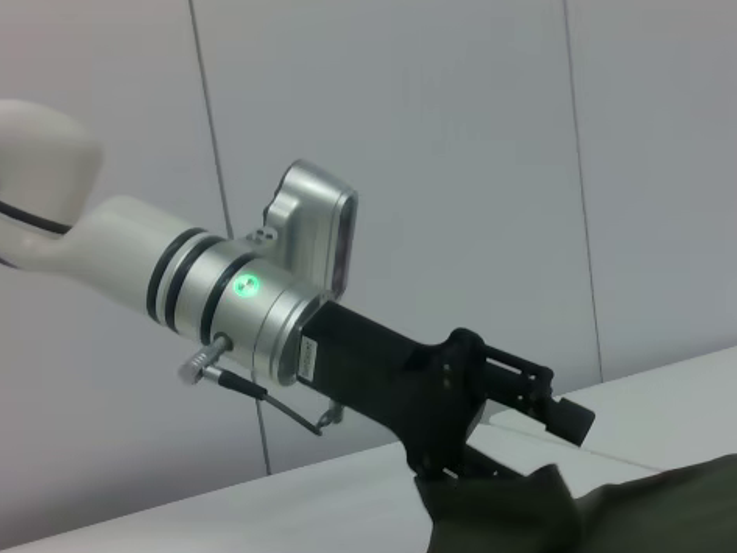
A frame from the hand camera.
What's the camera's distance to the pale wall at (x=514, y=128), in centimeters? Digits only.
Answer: 101.5
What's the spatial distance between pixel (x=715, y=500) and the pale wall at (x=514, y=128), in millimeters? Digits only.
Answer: 504
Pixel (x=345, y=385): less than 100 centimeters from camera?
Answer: Yep
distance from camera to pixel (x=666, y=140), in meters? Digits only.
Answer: 1.092
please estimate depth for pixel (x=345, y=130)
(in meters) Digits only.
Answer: 0.942
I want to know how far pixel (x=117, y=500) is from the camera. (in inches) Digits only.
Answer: 34.1
